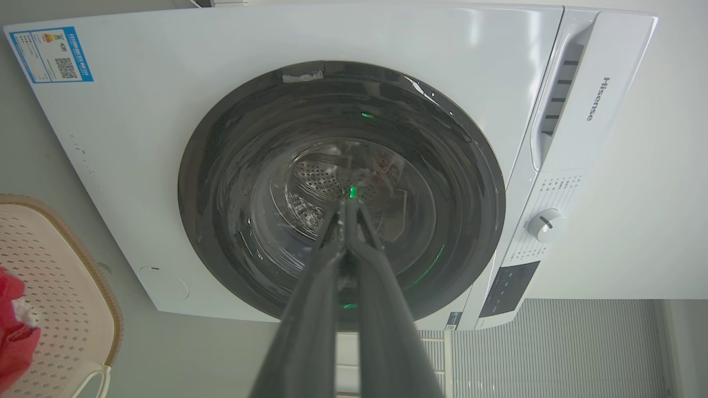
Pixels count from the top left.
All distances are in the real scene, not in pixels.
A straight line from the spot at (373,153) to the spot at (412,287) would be 0.257m long.
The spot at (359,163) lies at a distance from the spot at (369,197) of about 0.069m.
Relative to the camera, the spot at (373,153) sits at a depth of 0.421m.
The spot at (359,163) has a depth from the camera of 0.451m.
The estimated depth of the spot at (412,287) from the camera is 0.491m.
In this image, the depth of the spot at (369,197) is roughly 0.486m.
